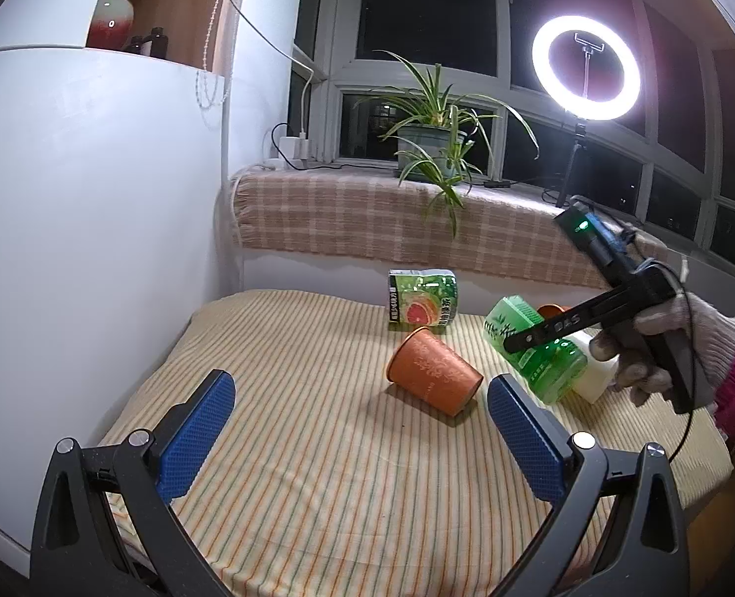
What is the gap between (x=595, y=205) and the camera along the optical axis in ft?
3.542

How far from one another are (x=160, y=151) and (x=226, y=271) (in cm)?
27.6

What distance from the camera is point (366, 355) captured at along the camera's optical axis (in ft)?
1.228

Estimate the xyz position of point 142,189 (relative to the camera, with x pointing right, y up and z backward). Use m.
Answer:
(-0.282, 0.135, -0.287)

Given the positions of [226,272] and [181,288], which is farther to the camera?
[226,272]

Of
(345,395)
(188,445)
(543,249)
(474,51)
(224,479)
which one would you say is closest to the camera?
(188,445)

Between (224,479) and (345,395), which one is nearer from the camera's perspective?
(224,479)

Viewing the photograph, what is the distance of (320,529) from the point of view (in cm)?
17.4

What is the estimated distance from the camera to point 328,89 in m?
0.972

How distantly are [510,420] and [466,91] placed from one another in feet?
4.080

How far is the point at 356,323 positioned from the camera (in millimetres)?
440

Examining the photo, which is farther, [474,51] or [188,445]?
[474,51]

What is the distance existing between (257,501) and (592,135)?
1.598 m

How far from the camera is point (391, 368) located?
303 millimetres

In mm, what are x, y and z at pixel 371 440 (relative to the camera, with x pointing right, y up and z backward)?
(4, -132, -260)

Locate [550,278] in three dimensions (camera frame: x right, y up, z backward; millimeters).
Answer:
(338, 34, -489)

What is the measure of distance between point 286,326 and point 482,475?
31.2cm

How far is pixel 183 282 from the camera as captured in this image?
41.2 centimetres

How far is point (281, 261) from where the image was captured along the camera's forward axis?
20.97 inches

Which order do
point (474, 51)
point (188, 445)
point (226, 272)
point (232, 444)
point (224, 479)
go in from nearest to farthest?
1. point (188, 445)
2. point (224, 479)
3. point (232, 444)
4. point (226, 272)
5. point (474, 51)

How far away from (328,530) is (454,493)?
107 mm

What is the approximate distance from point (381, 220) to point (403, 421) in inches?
12.49

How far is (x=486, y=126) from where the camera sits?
1030 millimetres
